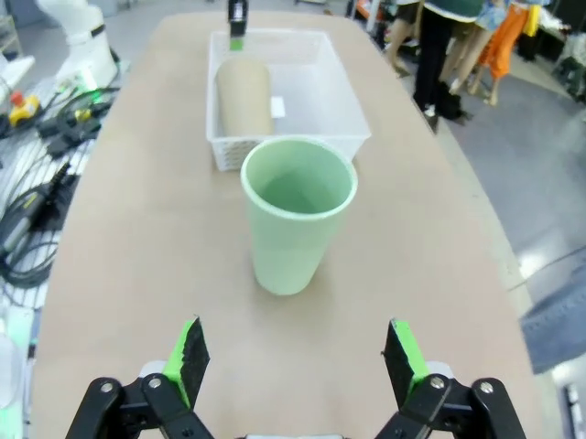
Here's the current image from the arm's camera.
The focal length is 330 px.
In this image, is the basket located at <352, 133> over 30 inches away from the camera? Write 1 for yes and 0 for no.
0
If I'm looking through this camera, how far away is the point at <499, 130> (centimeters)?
222.3 centimeters
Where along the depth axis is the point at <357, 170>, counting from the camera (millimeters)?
482 millimeters
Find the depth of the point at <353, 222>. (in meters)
0.426 meters
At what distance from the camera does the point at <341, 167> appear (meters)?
0.261 meters
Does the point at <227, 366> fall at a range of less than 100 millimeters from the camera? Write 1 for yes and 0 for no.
0
